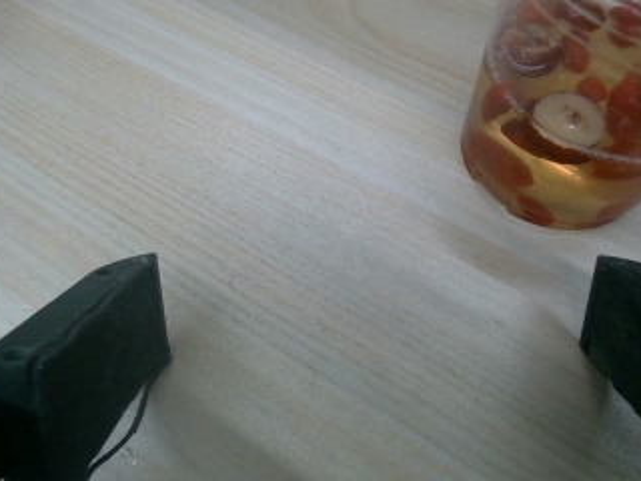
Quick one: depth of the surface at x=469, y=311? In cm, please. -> Looks like 9.9cm.
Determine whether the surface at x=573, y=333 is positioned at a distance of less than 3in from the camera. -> no
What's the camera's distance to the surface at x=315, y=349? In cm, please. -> It's 9.6cm away.
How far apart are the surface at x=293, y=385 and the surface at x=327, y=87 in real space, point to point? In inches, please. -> 3.4in or so.
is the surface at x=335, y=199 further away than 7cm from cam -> yes
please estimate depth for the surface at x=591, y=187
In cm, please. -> It's roughly 9.0cm from the lens.
